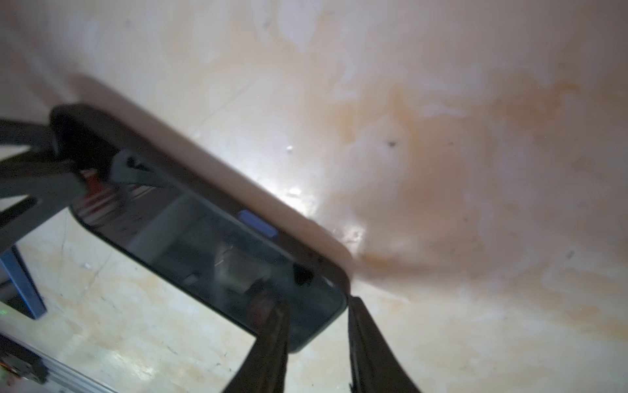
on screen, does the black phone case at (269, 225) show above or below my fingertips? Above
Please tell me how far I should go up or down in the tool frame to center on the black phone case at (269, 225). Up: 1.2 in
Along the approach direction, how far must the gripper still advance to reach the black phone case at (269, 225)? 0.8 in
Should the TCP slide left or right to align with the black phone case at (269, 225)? Left
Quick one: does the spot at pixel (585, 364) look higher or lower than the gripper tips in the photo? Lower
